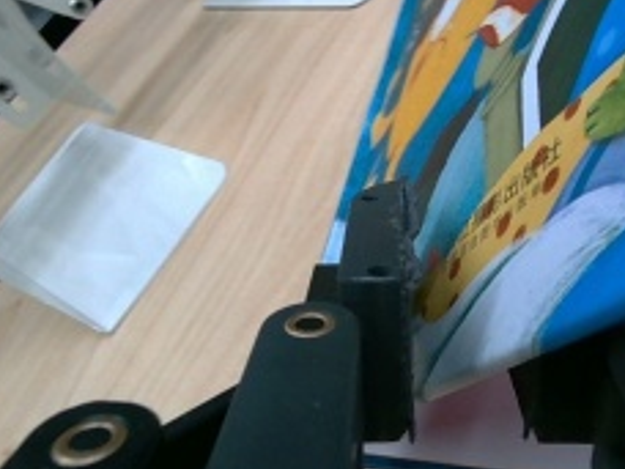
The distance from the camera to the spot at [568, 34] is 9.3 cm.
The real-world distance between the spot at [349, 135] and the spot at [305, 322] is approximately 16.2 cm.
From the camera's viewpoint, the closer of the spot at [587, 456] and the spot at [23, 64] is the spot at [587, 456].
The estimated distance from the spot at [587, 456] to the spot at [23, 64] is 31.1 cm.
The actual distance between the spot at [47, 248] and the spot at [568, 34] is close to 26.9 cm.
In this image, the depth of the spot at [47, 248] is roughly 30.3 cm.
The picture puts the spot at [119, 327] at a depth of 24.4 cm.
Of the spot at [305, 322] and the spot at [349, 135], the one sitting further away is the spot at [349, 135].
